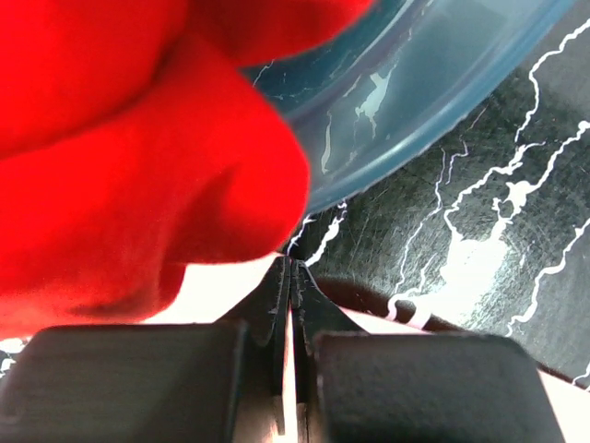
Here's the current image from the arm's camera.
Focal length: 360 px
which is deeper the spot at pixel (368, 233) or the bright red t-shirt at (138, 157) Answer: the spot at pixel (368, 233)
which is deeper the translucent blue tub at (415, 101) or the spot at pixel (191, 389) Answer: the translucent blue tub at (415, 101)
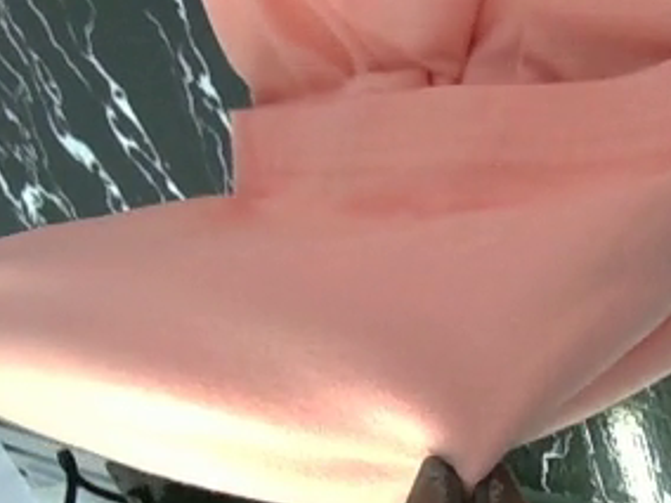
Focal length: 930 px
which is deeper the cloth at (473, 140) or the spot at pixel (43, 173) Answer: the spot at pixel (43, 173)
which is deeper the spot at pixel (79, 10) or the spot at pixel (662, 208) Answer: the spot at pixel (79, 10)
